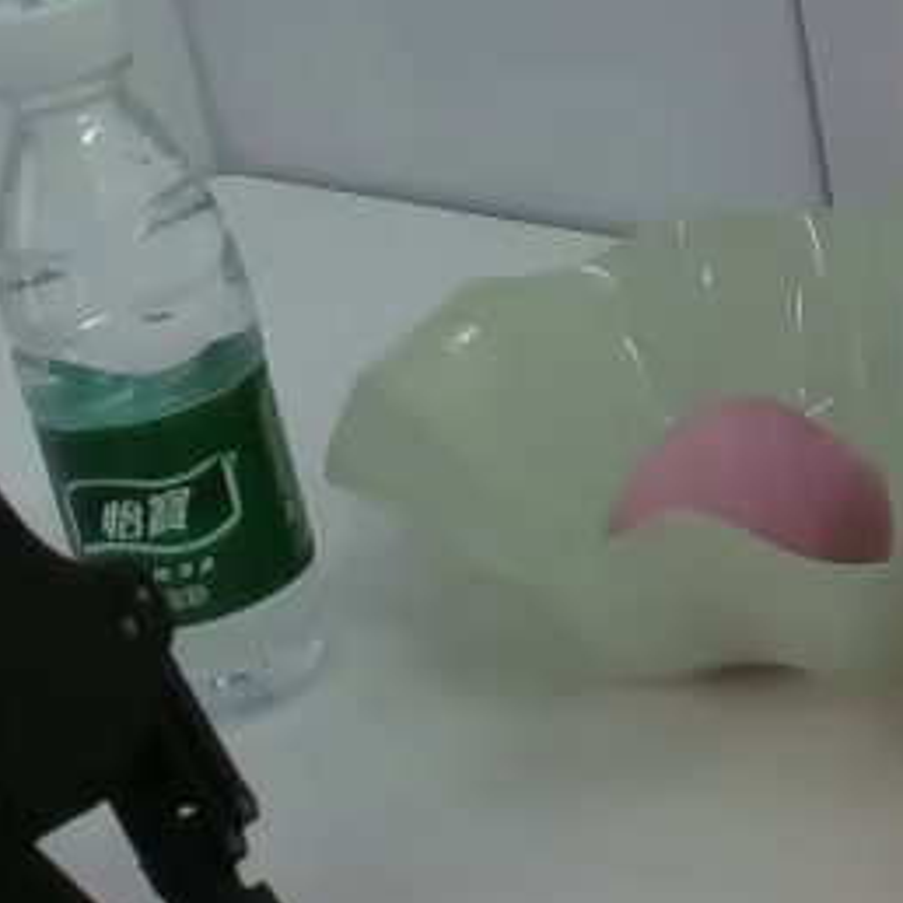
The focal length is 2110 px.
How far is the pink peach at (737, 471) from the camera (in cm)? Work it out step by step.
Physical span ≈ 5.4 cm
Endpoints: (646, 459), (886, 491)
Span in the image = sqrt((886 - 646)^2 + (491 - 459)^2) = 242 px
Distance from the camera = focal length * physical span / span in the image = 2110 * 5.4 / 242 = 47.1 cm
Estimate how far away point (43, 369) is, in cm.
49.2
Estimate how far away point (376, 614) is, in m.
0.549
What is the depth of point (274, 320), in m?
0.805
